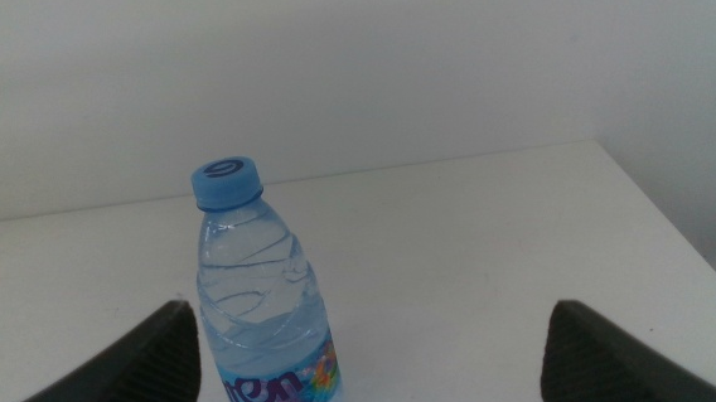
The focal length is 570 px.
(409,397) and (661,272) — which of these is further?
(661,272)

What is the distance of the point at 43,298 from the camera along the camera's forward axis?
510 mm

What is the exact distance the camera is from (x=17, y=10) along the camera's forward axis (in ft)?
1.935

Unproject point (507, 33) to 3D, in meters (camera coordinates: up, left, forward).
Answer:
(0.175, -0.156, 0.599)

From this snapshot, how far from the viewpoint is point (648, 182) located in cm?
68.0

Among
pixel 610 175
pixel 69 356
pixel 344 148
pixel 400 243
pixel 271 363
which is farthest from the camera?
pixel 344 148

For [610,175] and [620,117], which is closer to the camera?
[610,175]

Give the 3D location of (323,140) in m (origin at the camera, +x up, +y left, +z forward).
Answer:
(0.070, 0.040, 0.658)

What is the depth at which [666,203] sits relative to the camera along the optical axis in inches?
27.25

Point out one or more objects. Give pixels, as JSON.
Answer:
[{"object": "small water bottle", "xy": [259, 299]}]

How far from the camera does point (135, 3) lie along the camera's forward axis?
0.586 meters

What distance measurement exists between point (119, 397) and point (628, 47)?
0.640m

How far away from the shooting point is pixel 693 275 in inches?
16.67

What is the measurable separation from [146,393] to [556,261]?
41.2 centimetres

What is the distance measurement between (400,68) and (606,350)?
0.549 metres

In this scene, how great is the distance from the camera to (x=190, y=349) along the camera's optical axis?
112 mm

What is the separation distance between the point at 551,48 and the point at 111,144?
0.503m

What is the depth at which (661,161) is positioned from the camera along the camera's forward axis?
26.28 inches
